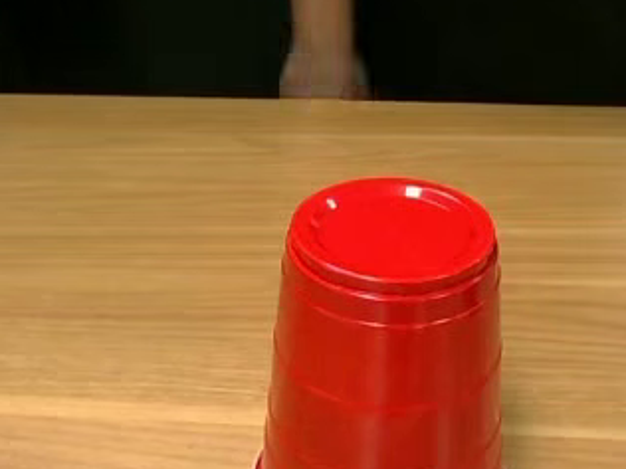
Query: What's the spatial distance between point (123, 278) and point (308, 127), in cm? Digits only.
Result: 21.5
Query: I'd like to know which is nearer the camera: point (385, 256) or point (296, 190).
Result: point (385, 256)
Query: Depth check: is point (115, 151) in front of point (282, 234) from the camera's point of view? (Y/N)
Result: N
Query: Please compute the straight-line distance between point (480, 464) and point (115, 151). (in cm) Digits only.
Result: 37.5
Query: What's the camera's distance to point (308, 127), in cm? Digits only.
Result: 57.2
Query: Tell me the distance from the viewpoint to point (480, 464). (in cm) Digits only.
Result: 24.6
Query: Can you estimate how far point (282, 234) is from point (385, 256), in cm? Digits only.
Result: 22.7
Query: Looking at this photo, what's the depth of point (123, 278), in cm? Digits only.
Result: 40.9
